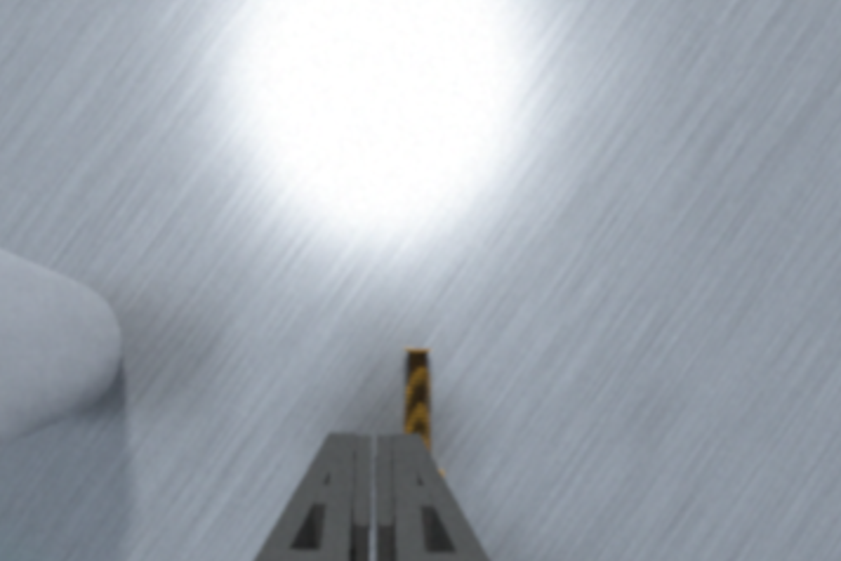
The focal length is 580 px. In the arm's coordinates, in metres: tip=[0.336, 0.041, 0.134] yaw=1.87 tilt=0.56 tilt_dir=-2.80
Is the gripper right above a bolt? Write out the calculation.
Bolt: pixel (418, 394)
Going straight down, the gripper lands at: (383, 394)
Error right in the picture ~ 0.011 m
Error up in the picture ~ 0.002 m
Picture right, in the arm's axes = (cos(yaw), sin(yaw)) = (cos(1.87), sin(1.87)) = (-0.295, 0.956)
Picture up, in the arm's axes = (-sin(yaw), cos(yaw)) = (-0.956, -0.295)
Move = error right * picture right + error up * picture up = 0.011 * (-0.295, 0.956) + 0.002 * (-0.956, -0.295) = (-0.005, 0.010) m
Target = tip + move = (0.336, 0.041) + (-0.005, 0.010) = (0.331, 0.051) m
Distance to move = sqrt((-0.005)**2 + 0.010**2) = 0.011 m
Lined up (within 0.02 m)? 0.011 < 0.02, so yes
